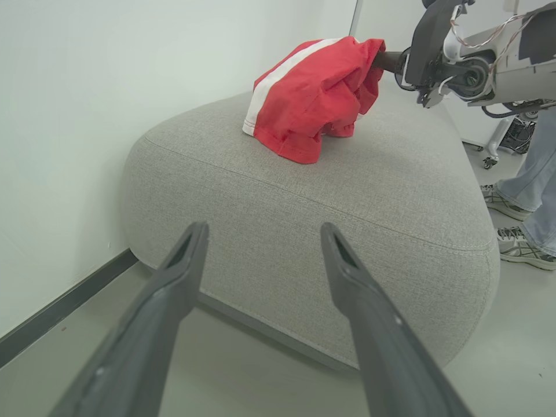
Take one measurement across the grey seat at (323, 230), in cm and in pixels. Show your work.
Actual size ≈ 52.8 cm
Endpoints: (128, 240), (490, 222)
Size in pixels = √((490 − 128)² + (240 − 222)²) = 362 px
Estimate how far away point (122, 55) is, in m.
0.410
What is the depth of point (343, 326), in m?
0.361
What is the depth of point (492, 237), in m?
0.325
